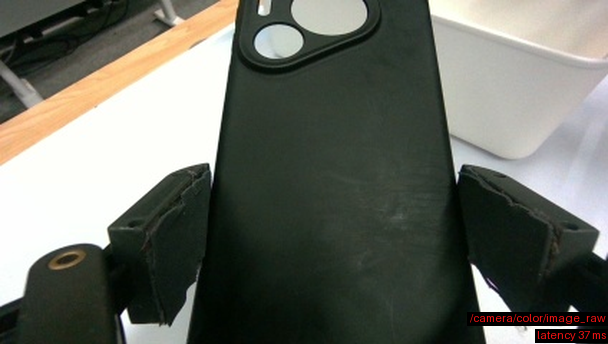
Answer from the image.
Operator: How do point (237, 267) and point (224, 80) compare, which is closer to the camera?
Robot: point (237, 267)
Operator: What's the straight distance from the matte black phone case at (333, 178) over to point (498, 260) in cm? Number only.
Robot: 4.5
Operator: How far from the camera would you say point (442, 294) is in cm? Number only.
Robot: 7.8
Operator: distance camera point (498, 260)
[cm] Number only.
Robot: 7.4
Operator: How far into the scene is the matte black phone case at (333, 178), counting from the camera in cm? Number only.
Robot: 8.7
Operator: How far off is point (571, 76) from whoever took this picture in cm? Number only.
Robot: 17.0
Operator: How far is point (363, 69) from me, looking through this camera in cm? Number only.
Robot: 10.0
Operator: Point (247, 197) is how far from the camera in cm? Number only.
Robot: 8.5
